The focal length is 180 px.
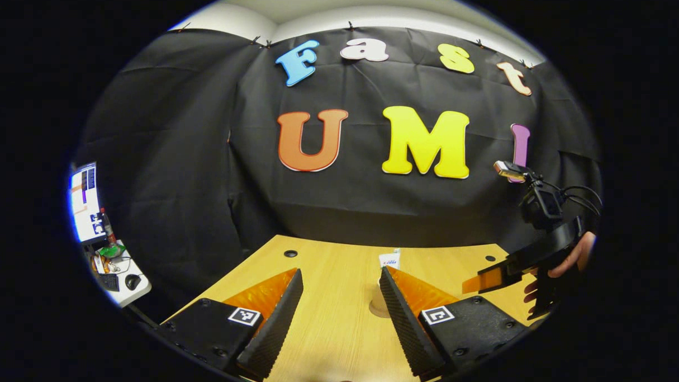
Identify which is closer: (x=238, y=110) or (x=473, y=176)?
(x=473, y=176)

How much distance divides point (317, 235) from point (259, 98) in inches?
33.30

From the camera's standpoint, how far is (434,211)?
667 millimetres

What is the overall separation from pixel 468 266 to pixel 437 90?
2.823 ft

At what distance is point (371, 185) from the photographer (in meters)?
0.715

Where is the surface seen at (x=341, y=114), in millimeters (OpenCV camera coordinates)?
(5, -369, 698)

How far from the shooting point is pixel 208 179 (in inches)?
28.09

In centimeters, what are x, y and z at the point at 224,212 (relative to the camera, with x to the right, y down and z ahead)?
(-61.4, 12.7, 80.8)

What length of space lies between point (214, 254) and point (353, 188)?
0.828 m

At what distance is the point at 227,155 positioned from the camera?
796 mm

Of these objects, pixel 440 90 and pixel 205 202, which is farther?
pixel 205 202

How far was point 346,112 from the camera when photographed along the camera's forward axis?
0.693 meters

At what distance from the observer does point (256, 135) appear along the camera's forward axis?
2.515 ft

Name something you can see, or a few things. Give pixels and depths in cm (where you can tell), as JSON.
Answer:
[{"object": "side table", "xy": [114, 272]}, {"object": "round coaster", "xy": [376, 310], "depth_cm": 35.7}]

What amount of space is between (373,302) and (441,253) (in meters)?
0.482

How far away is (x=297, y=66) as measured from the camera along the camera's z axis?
2.392ft

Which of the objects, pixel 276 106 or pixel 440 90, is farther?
pixel 276 106

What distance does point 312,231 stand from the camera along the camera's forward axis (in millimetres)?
806
